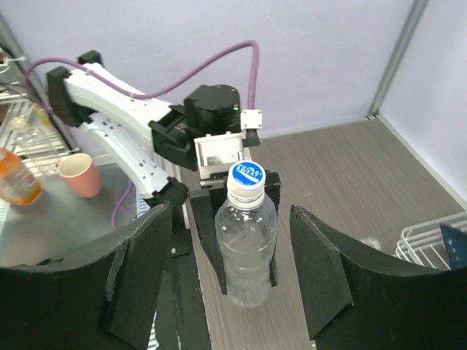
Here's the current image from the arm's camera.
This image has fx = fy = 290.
In the gripper's forward direction, the gap from the tips to the bottle cap at column 246, row 175 measures 5.8cm.
I need to move sideways to line up with the labelled bottle at column 246, row 216, and the move is 1.3cm to the right.
With the gripper as reference, the bottle cap at column 246, row 175 sits to the right.
